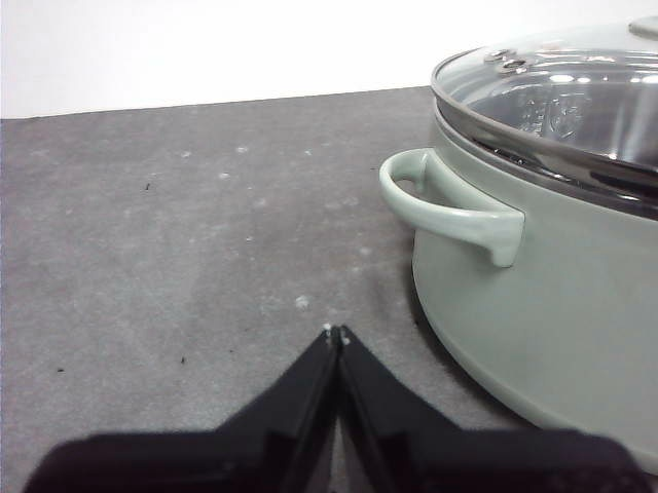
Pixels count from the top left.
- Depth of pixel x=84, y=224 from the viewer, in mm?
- It's about 425 millimeters away.
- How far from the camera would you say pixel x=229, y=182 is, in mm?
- Pixel x=229, y=182 sits about 485 millimeters away.
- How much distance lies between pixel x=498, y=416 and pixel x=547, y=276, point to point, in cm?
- I get 10.1 centimeters.
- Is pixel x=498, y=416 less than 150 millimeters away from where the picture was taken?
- No
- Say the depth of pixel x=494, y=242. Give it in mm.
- Roughly 180 millimeters from the viewpoint.
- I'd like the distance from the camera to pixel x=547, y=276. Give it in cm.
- 17.7 centimeters, roughly.
